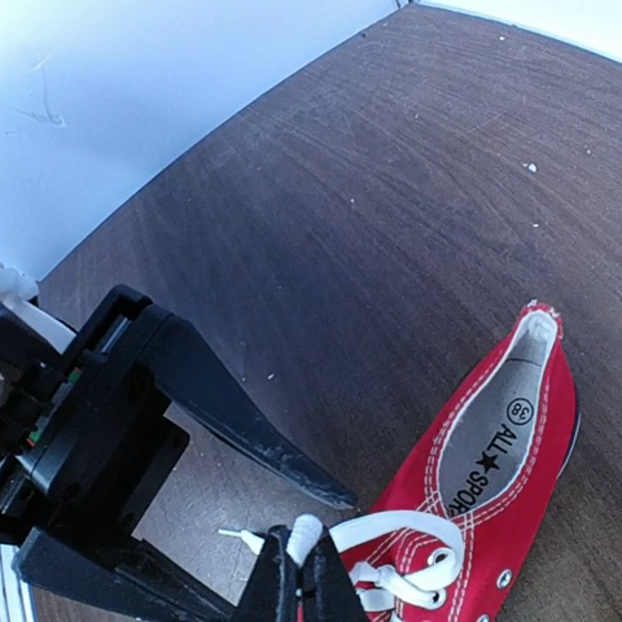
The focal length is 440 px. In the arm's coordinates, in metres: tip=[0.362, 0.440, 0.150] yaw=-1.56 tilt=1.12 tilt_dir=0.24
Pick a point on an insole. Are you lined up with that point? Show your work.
Insole: at (489, 441)
Spot straight below the gripper: (380, 560)
Gap right in the picture ≈ 0.047 m
Gap up in the picture ≈ 0.052 m
Picture right, in the arm's axes = (cos(yaw), sin(yaw)) = (cos(-1.56), sin(-1.56)) = (0.011, -1.000)
Picture up, in the arm's axes = (-sin(yaw), cos(yaw)) = (1.000, 0.011)
Move = gap right · picture right + gap up · picture up = 0.047 · (0.011, -1.000) + 0.052 · (1.000, 0.011) = (0.053, -0.046) m
Target = tip + move = (0.362, 0.440) + (0.053, -0.046) = (0.415, 0.394) m
Distance to move = √(0.053² + (-0.046)²) = 0.070 m
Lined up (within 0.02 m)? 0.070 ≥ 0.02, so no
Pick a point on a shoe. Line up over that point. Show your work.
Shoe: at (437, 553)
Spot straight below the gripper: (380, 560)
Gap right in the picture ≈ 0.022 m
Gap up in the picture ≈ 0.000 m
Picture right, in the arm's axes = (cos(yaw), sin(yaw)) = (cos(-1.56), sin(-1.56)) = (0.011, -1.000)
Picture up, in the arm's axes = (-sin(yaw), cos(yaw)) = (1.000, 0.011)
Move = gap right · picture right + gap up · picture up = 0.022 · (0.011, -1.000) + 0.000 · (1.000, 0.011) = (0.000, -0.022) m
Target = tip + move = (0.362, 0.440) + (0.000, -0.022) = (0.362, 0.418) m
Distance to move = √(0.000² + (-0.022)²) = 0.022 m
Lined up before moving (within 0.02 m)? 0.022 ≥ 0.02, so no
